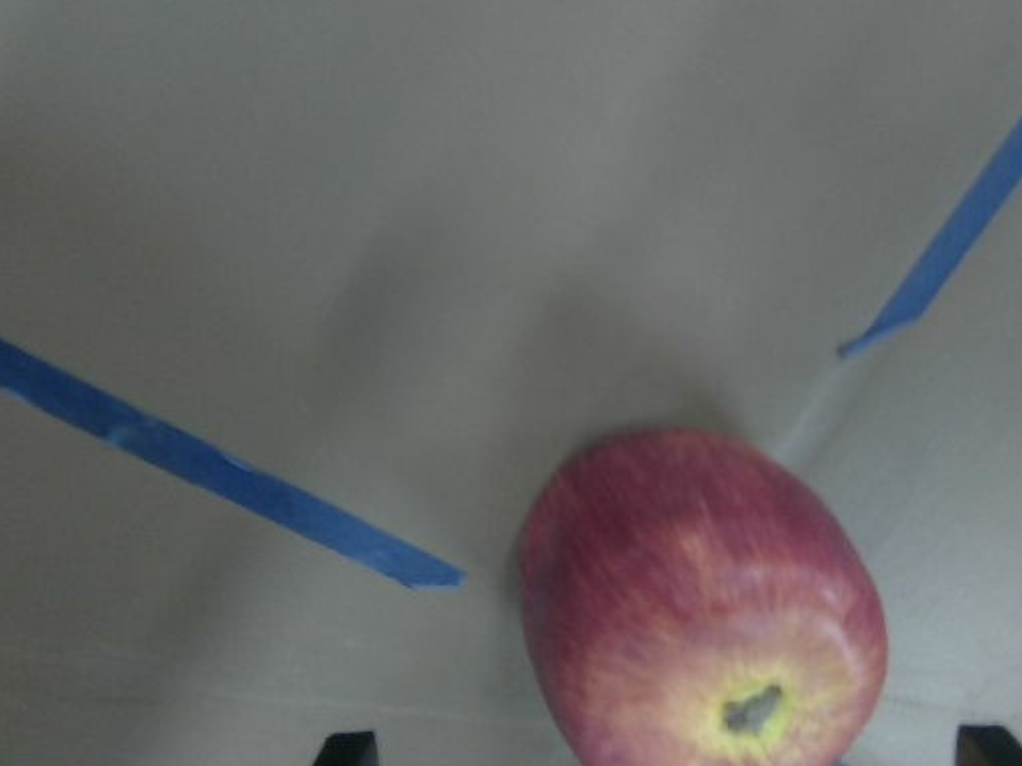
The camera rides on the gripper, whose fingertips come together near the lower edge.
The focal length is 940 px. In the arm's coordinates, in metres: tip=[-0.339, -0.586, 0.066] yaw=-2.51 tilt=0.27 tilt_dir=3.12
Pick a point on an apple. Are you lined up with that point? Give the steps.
Apple: at (706, 631)
Where the gripper would land: (617, 656)
Offset right in the picture ~ 0.017 m
Offset up in the picture ~ 0.006 m
Picture right, in the arm's axes = (cos(yaw), sin(yaw)) = (cos(-2.51), sin(-2.51)) = (-0.807, -0.590)
Picture up, in the arm's axes = (-sin(yaw), cos(yaw)) = (0.590, -0.807)
Move = offset right * picture right + offset up * picture up = 0.017 * (-0.807, -0.590) + 0.006 * (0.590, -0.807) = (-0.010, -0.015) m
New position = tip + move = (-0.339, -0.586) + (-0.010, -0.015) = (-0.349, -0.601) m
Distance to move = sqrt((-0.010)**2 + (-0.015)**2) = 0.018 m
Lined up (within 0.02 m)? 0.018 < 0.02, so yes
